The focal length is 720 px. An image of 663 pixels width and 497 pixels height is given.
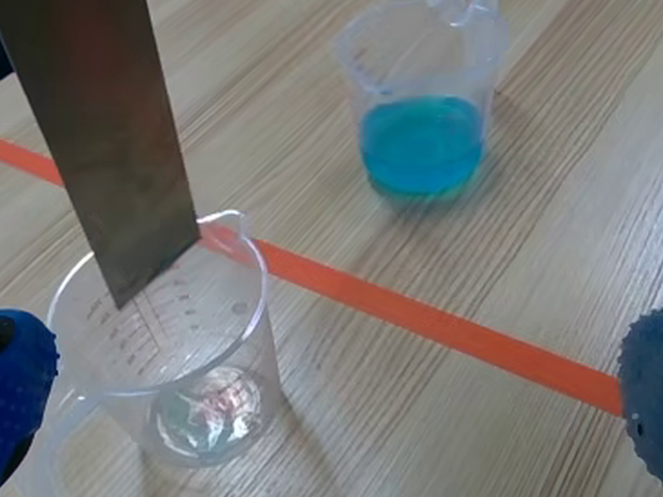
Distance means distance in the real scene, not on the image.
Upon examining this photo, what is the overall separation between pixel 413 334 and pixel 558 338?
0.233ft

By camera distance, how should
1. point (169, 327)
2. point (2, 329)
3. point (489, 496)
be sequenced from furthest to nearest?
1. point (169, 327)
2. point (489, 496)
3. point (2, 329)

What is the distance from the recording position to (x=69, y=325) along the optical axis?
0.299 metres

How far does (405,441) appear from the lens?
32.6cm

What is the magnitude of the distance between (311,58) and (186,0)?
7.24 inches

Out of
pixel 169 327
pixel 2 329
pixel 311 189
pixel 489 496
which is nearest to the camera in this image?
pixel 2 329

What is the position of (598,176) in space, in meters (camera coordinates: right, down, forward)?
(0.158, -0.042, 0.440)

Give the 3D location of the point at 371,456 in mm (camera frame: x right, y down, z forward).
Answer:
(18, 95, 322)

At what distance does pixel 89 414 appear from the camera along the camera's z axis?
356mm

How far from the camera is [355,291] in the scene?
15.56 inches

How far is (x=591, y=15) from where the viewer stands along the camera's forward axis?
0.574 m

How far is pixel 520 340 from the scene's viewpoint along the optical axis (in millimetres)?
359

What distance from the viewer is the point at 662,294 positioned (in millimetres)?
371

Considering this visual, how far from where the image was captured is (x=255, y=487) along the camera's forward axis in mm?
317

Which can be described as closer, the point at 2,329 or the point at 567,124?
the point at 2,329

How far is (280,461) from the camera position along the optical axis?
0.325m

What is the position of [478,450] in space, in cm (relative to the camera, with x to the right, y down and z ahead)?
(6.6, 9.1, 31.9)

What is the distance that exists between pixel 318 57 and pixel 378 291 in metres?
0.261

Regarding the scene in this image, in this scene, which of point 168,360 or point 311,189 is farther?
point 311,189

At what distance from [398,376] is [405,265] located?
7.6 centimetres

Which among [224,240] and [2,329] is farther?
[224,240]

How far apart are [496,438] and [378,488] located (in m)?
0.059

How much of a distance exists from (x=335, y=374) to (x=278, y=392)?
0.030 meters
